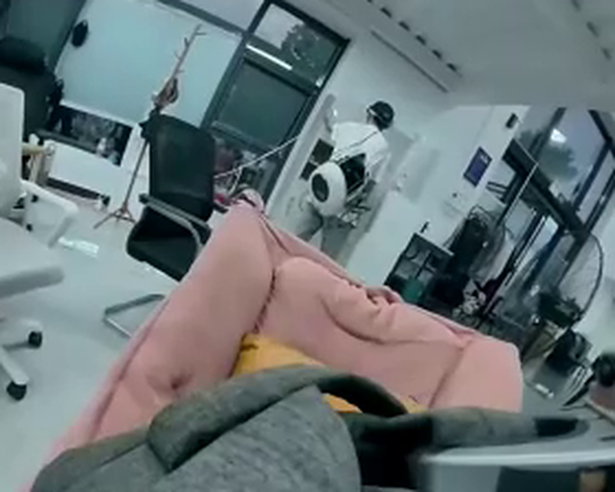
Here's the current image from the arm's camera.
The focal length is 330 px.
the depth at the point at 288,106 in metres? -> 3.71
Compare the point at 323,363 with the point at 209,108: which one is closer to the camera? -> point at 323,363
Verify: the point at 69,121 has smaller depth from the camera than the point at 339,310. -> No.
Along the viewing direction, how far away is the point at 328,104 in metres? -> 3.18
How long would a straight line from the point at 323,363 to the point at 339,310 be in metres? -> 0.10
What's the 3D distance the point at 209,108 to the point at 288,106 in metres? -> 0.84
